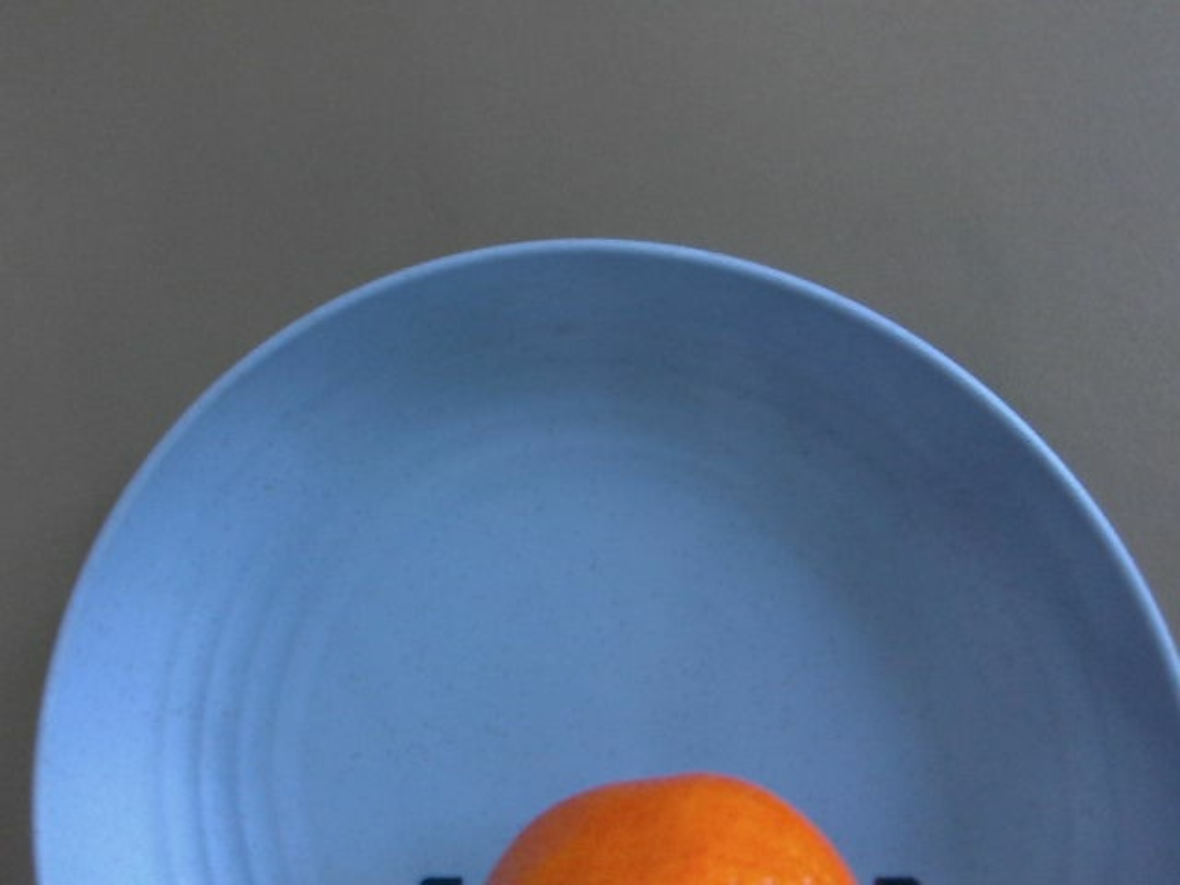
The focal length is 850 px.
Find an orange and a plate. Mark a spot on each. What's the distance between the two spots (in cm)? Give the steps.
Orange: pixel (673, 834), depth ≈ 15.4 cm
Plate: pixel (554, 554), depth ≈ 18.9 cm
Offset in the image plane ≈ 5.1 cm
Depth offset = 18.9 - 15.4 = 3.5 cm
Straight-line distance = √(offset in the image plane² + depth offset²) = √(5.1² + 3.5²) = 6.2 cm
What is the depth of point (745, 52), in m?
0.19
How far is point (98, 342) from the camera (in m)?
0.21
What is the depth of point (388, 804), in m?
0.19
